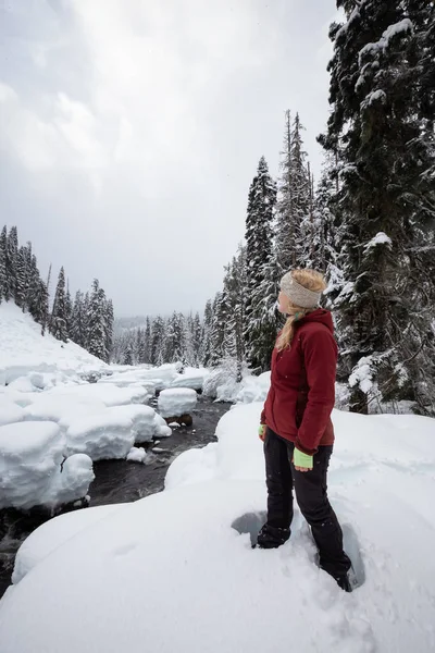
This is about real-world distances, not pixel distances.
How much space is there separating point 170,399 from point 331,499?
42.1 ft

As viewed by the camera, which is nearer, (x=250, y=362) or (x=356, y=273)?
(x=356, y=273)

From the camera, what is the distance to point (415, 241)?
6332 millimetres

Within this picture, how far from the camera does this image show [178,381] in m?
25.9

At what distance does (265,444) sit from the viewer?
2.40 metres

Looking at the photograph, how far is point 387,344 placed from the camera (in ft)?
22.9

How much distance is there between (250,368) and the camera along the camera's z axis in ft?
68.8

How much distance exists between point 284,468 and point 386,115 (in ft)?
25.2

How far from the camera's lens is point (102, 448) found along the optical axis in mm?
8586

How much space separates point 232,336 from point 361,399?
17501 millimetres

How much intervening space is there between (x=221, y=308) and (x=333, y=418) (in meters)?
23.4

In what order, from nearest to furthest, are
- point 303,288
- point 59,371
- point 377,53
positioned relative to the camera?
point 303,288 < point 377,53 < point 59,371

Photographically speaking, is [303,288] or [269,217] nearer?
[303,288]

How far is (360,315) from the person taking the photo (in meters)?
6.93

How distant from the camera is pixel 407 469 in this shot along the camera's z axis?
3.76m

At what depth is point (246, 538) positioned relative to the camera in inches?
86.7

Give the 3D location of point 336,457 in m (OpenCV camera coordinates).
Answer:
(1.76, 1.93, 4.08)

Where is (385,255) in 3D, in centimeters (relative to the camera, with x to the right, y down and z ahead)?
(365, -155, 602)

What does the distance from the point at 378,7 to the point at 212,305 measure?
47581 millimetres

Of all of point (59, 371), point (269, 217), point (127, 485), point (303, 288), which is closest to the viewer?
point (303, 288)

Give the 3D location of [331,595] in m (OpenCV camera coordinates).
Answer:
(0.73, 1.72, 1.77)

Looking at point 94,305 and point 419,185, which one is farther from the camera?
point 94,305

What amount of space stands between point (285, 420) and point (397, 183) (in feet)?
21.0
